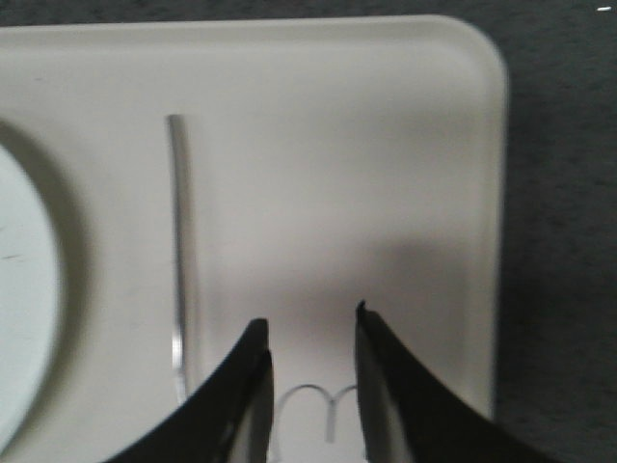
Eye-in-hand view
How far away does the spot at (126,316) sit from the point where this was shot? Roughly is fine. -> 0.21 m.
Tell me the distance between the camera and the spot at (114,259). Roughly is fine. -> 0.22 m.
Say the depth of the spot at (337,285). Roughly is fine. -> 0.21 m.
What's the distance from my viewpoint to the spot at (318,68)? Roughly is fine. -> 0.22 m.
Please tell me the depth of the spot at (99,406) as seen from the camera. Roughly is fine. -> 0.21 m.
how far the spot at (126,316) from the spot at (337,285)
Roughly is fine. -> 0.10 m.
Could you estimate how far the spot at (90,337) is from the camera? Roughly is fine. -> 0.21 m.
